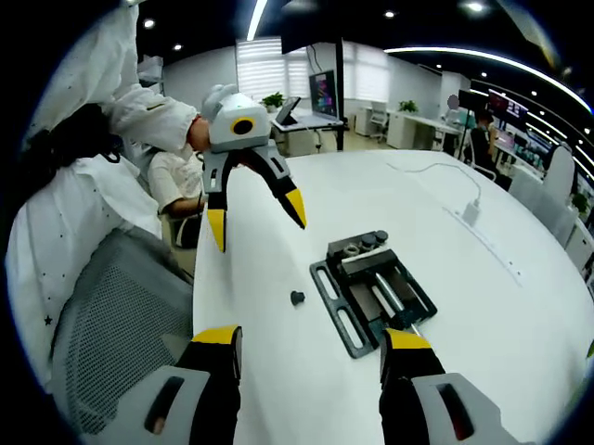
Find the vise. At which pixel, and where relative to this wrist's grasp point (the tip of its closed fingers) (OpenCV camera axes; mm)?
(375, 283), offset (82, -3, 108)

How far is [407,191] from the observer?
0.477 metres

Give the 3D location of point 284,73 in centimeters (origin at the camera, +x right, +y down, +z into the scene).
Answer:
(-49.2, -356.5, 318.7)

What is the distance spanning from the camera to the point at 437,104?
4.005m

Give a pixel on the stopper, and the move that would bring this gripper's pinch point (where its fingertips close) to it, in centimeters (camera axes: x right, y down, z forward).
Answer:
[297, 298], offset (-1.6, 1.6, 11.6)

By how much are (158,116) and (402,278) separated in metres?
0.447

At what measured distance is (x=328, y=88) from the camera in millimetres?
679

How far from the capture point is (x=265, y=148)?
24.3cm

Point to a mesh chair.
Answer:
(112, 315)

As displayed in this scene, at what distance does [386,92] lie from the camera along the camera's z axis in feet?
12.313

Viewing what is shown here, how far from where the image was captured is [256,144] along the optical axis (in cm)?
23.3

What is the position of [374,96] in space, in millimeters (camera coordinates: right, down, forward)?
(1690, -3515, 3817)

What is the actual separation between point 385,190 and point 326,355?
42.3 centimetres

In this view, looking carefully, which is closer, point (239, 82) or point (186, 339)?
point (186, 339)

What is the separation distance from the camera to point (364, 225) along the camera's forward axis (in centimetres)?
36.8

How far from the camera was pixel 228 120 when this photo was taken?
0.176m

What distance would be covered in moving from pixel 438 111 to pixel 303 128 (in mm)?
6387

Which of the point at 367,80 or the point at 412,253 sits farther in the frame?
the point at 367,80

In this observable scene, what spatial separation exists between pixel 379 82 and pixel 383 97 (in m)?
0.431

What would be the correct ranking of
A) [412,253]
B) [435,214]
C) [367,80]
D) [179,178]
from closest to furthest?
[412,253] < [435,214] < [179,178] < [367,80]
